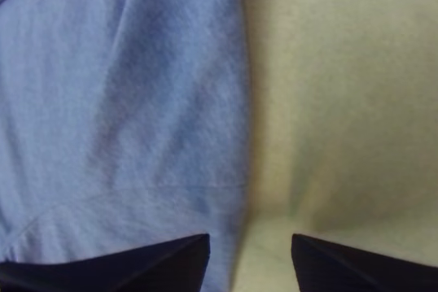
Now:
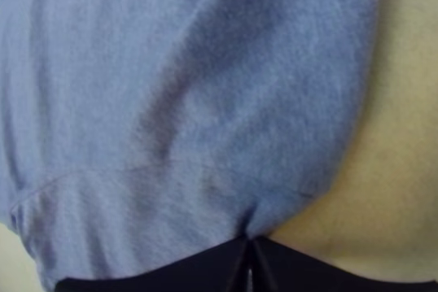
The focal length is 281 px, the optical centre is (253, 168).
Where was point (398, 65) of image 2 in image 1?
[274, 69]
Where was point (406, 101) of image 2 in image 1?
[287, 97]
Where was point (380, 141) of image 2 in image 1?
[271, 137]
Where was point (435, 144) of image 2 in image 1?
[322, 128]
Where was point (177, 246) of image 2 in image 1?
hidden
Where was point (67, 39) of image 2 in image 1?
[25, 99]
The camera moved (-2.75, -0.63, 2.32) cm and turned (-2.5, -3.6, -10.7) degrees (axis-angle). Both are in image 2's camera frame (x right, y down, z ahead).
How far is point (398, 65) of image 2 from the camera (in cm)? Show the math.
In image 1: (274, 69)
Lens distortion: too large to triangulate
Depth ≈ 8.4 cm
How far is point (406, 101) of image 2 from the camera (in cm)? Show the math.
In image 1: (287, 97)
Lens distortion: too large to triangulate
Depth ≈ 8.6 cm
